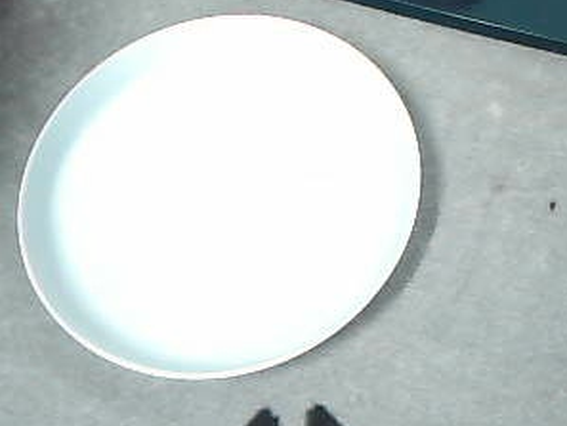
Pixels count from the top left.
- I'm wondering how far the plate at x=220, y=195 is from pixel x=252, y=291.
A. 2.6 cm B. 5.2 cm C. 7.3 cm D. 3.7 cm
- B. 5.2 cm
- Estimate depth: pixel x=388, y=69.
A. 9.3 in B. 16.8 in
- B. 16.8 in
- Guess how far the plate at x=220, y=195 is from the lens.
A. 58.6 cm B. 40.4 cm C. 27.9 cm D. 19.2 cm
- B. 40.4 cm
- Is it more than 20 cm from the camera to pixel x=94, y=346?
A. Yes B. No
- A. Yes
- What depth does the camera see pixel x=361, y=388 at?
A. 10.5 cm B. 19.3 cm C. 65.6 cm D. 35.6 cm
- D. 35.6 cm
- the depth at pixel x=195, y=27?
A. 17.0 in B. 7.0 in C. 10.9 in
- A. 17.0 in
